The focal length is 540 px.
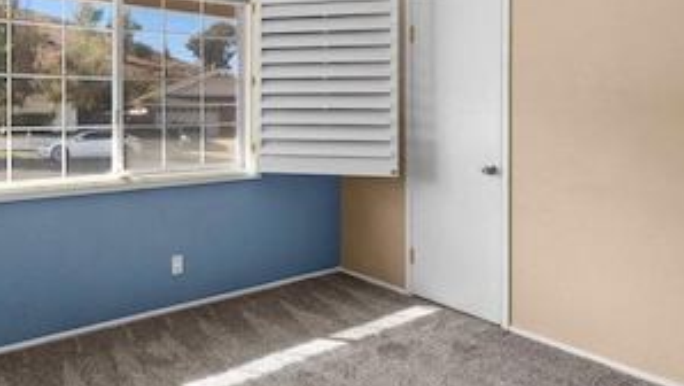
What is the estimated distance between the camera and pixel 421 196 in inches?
145

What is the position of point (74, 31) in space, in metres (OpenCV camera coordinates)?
(-1.47, -0.88, 2.65)

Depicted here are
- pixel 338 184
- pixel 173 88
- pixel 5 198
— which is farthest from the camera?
pixel 338 184

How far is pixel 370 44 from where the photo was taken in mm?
3309

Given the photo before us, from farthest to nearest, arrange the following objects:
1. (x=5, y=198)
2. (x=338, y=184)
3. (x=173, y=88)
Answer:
(x=338, y=184)
(x=173, y=88)
(x=5, y=198)

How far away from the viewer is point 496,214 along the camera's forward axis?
130 inches

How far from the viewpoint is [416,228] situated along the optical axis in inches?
147

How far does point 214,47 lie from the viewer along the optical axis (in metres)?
3.36

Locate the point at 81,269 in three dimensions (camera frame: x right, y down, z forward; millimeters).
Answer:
(-1412, 410, 2790)

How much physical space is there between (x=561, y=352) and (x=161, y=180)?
2.27 metres

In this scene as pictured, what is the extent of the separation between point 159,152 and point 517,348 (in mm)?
2207

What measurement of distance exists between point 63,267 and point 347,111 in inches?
73.7

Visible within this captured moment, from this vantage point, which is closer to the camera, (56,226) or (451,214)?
(56,226)

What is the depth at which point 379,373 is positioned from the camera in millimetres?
2754

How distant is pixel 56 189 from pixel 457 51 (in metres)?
2.42

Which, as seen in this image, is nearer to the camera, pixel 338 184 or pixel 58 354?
pixel 58 354

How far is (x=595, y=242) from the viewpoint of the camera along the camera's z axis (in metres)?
2.97

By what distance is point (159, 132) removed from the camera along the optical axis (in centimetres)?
314

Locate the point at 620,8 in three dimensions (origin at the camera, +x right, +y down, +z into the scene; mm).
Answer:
(1262, -885, 2694)

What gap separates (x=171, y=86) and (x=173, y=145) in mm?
373

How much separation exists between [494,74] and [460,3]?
484 millimetres

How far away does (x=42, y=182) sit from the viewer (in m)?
2.64

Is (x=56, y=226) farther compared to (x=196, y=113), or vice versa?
(x=196, y=113)
